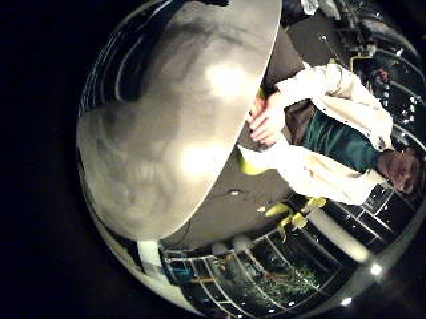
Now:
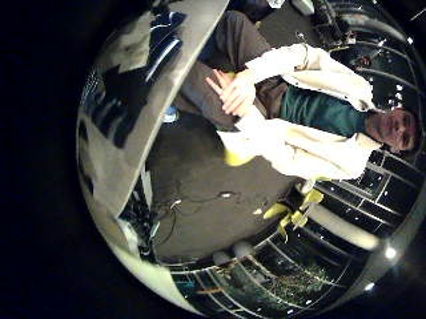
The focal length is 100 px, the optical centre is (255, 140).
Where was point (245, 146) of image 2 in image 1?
[265, 165]
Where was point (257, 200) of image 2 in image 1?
[262, 198]
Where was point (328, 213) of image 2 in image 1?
[327, 218]
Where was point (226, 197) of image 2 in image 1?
[235, 194]
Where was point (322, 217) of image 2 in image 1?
[321, 222]
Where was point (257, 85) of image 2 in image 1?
[286, 108]
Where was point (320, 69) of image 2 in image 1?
[350, 99]
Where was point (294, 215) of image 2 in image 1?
[295, 217]
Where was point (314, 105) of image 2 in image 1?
[337, 135]
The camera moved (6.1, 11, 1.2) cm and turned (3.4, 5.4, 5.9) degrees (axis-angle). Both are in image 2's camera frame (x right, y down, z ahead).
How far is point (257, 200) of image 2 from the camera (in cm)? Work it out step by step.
Match in image 1: (262, 198)
Lens distortion: too large to triangulate
Estimated depth ≈ 162.6 cm
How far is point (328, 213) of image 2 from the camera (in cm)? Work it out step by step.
Match in image 1: (327, 218)
Lens distortion: too large to triangulate
Estimated depth ≈ 219.4 cm
